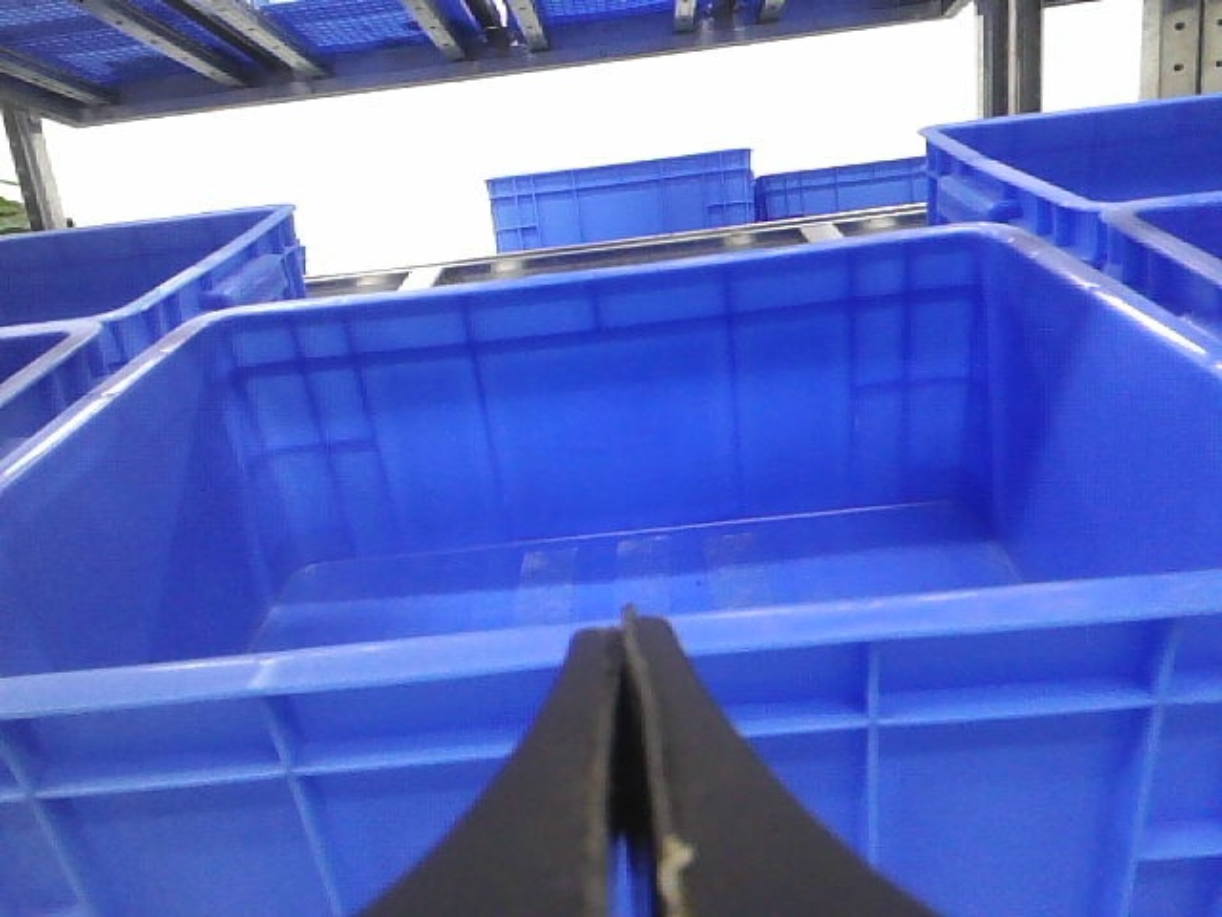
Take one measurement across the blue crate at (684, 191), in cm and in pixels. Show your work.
Physical span ≈ 42.9 cm
Edges: (493, 216), (751, 185)
Span in the image = √((751 − 493)² + (216 − 185)²) = 260 px
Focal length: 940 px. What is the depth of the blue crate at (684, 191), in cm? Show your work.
Depth = focal length × physical span ÷ span in the image = 940 × 42.9 ÷ 260 = 155.1 cm
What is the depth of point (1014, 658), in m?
0.212
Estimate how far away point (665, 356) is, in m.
0.508
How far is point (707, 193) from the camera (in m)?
1.553
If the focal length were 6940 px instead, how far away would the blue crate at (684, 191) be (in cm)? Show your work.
Depth = focal length × physical span ÷ span in the image = 6940 × 42.9 ÷ 260 = 1145.1 cm
